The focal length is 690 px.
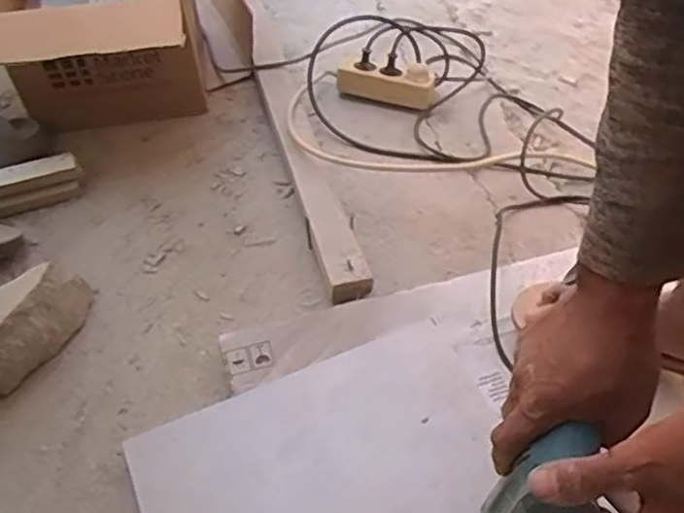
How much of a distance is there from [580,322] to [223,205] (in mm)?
662

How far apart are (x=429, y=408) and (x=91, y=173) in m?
0.62

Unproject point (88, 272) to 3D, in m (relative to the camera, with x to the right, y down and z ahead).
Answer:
(-0.343, 0.022, 0.936)

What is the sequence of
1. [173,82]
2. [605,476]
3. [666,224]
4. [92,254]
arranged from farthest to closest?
[173,82]
[92,254]
[666,224]
[605,476]

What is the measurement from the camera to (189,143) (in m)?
1.09

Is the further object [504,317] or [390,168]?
[390,168]

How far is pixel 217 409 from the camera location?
78.0 centimetres

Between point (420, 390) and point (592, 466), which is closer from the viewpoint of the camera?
point (592, 466)

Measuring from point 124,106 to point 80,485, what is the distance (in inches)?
23.65

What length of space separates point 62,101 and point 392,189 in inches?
20.72

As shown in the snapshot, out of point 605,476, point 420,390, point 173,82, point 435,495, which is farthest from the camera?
point 173,82

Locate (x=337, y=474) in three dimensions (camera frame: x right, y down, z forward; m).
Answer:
(-0.005, 0.233, 0.733)

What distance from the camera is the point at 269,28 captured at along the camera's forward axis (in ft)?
3.86

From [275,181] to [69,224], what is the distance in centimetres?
30.3

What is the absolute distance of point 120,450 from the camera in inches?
30.31

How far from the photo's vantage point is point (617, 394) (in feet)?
1.39

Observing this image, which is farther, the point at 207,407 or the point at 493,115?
the point at 493,115

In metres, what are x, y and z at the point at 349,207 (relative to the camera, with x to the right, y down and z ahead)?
(0.010, -0.070, 0.972)

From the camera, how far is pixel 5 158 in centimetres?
98.8

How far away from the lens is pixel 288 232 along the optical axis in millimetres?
973

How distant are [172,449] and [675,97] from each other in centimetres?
60.0

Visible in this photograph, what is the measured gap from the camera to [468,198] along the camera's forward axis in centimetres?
100.7

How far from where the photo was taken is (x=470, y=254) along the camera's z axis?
0.94 meters
